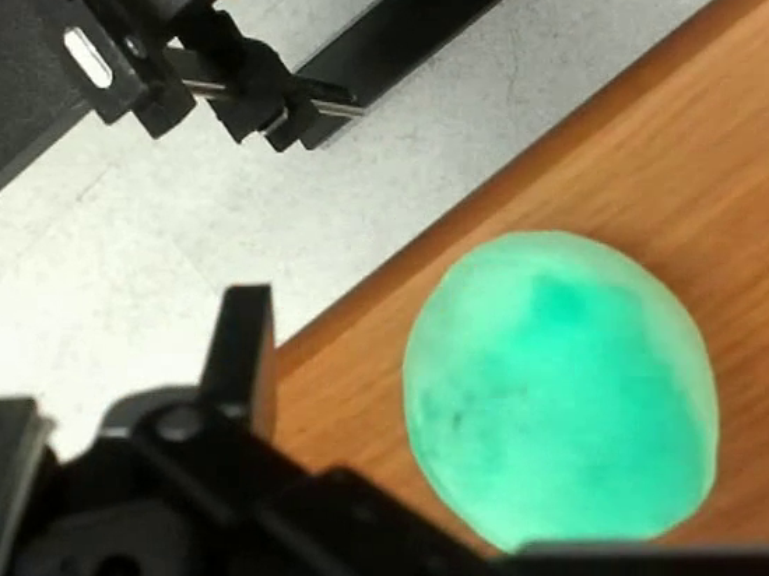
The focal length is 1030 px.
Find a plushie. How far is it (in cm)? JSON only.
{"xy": [561, 389], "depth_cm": 21.0}
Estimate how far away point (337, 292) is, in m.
1.099
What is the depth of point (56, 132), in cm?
35.0
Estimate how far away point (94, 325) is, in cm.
117.7
